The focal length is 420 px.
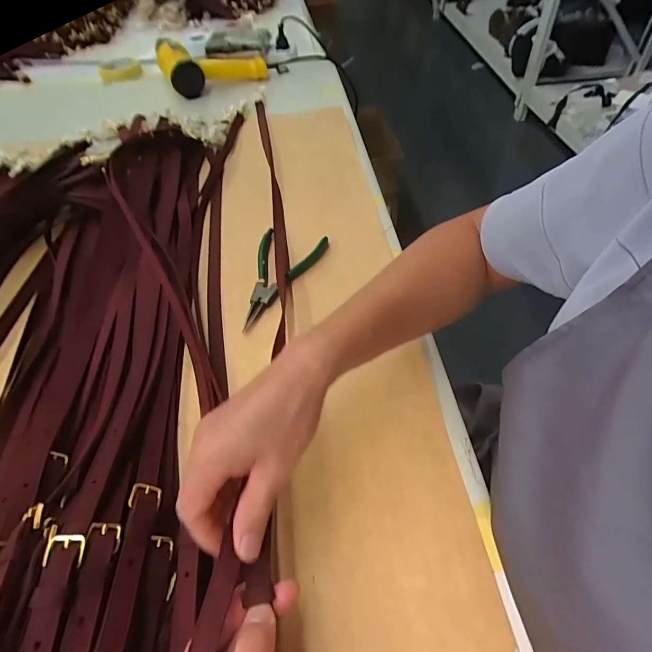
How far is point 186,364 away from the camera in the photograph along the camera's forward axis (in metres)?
0.44

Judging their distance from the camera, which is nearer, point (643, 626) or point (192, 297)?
point (643, 626)

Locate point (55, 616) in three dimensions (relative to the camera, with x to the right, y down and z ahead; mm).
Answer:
(-157, 169, 245)

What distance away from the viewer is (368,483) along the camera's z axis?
0.35m

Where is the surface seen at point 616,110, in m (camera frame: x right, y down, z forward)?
(1.282, -0.950, 1.860)

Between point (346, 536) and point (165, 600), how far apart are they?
135 mm

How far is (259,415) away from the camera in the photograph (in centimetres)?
26.1

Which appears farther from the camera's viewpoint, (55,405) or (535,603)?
(55,405)

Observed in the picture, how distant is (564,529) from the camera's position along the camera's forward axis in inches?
8.75

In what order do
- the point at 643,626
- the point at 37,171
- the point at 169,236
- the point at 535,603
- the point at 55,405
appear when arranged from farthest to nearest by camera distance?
the point at 37,171 > the point at 169,236 > the point at 55,405 > the point at 535,603 > the point at 643,626

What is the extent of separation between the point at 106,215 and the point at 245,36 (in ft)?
2.42

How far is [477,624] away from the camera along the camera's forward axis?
0.29 m

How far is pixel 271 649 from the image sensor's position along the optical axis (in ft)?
0.76

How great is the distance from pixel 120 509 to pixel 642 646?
1.015 feet

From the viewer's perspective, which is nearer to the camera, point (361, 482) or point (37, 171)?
point (361, 482)

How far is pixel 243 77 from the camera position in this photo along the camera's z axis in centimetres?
98.3

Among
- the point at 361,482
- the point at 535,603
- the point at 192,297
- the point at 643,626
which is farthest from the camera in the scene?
the point at 192,297

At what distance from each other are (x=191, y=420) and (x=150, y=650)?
0.17 m

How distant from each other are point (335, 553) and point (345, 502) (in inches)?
1.53

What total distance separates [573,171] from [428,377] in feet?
0.65

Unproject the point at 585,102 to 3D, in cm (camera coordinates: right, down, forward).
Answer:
(133.2, -114.4, 216.0)

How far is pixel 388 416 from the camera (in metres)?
0.38

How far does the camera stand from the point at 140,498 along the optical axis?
1.032ft
